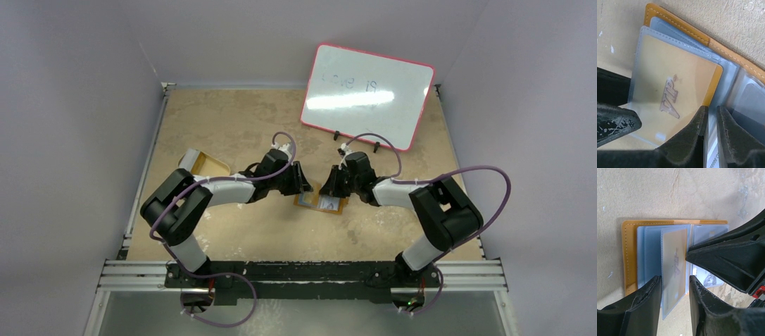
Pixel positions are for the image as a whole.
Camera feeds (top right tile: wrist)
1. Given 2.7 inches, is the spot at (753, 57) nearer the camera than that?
No.
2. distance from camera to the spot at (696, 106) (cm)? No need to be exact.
It's roughly 15 centimeters from the lens.
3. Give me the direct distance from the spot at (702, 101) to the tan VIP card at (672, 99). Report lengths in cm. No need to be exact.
approx 2 centimeters
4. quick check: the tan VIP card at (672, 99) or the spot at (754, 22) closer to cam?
The spot at (754, 22) is closer.
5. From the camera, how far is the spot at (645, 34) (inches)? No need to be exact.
6 inches or so.
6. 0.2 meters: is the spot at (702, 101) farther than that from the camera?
No.
